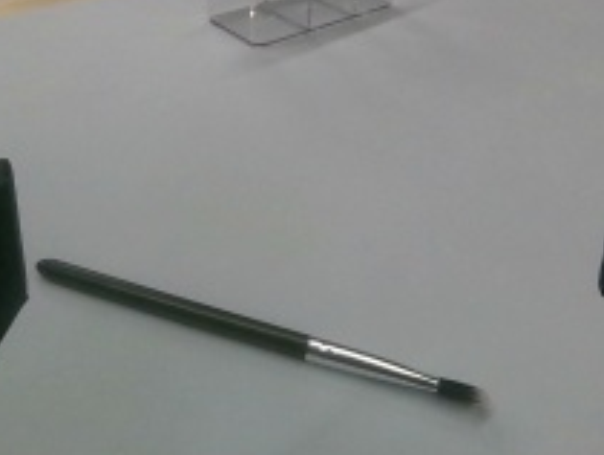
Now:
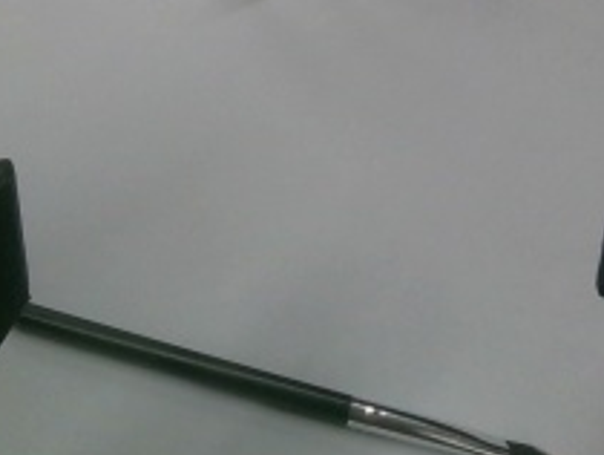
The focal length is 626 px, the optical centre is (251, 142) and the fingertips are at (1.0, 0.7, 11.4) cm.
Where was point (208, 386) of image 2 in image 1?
[195, 326]
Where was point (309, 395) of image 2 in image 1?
[274, 335]
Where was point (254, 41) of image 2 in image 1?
[265, 92]
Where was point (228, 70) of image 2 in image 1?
[240, 111]
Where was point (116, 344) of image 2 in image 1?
[124, 292]
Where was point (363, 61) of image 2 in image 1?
[358, 107]
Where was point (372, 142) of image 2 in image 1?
[358, 165]
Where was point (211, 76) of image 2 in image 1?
[225, 115]
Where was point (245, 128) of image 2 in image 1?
[250, 151]
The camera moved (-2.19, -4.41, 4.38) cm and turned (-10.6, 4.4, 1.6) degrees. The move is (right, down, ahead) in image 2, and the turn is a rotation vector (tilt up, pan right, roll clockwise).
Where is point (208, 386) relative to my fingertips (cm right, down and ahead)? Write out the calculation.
Match in image 1: (195, 326)
Lens distortion: small
With the camera's turn undone = (195, 326) rotated by (10.6, -4.4, -1.6) degrees = (152, 209)
Shift in y = 209 - 386 = -177 px
Pixels from centre = 209 - 142 = 67 px
Depth = (focal length × move down - pixels from centre × move ahead) / shift = (626 × (-4.41) - 67 × 4.38) / (-177) = (-2760.66 - 293.46) / (-177) = -3054.12 / (-177) = 17.3 cm
Right of the camera = (x - centre x) × depth / focal length = (208 - 251) × 17.3 / 626 = -1.2 cm
Down from the camera = (y - centre y) × depth / focal length = (386 - 142) × 17.3 / 626 = 6.7 cm
From the fingertips = (right, down, depth) - fingertips = (-1.2, 6.7, 17.3) - (1.0, 0.7, 11.4) = (-2.2, 6.0, 5.9) cm
Would closing now pinch that exact spot? no
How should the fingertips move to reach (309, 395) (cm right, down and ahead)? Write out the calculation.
Match in image 1: (274, 335)
Lens distortion: small
With the camera's turn undone = (274, 335) rotated by (10.6, -4.4, -1.6) degrees = (229, 214)
Shift in y = 214 - 395 = -181 px
Pixels from centre = 214 - 142 = 72 px
Depth = (focal length × move down - pixels from centre × move ahead) / shift = (626 × (-4.41) - 72 × 4.38) / (-181) = (-2760.66 - 315.36) / (-181) = -3076.02 / (-181) = 17.0 cm
Right of the camera = (x - centre x) × depth / focal length = (309 - 251) × 17.0 / 626 = 1.6 cm
Down from the camera = (y - centre y) × depth / focal length = (395 - 142) × 17.0 / 626 = 6.9 cm
From the fingertips = (right, down, depth) - fingertips = (1.6, 6.9, 17.0) - (1.0, 0.7, 11.4) = (0.6, 6.2, 5.6) cm
Would closing now pinch that exact spot? no
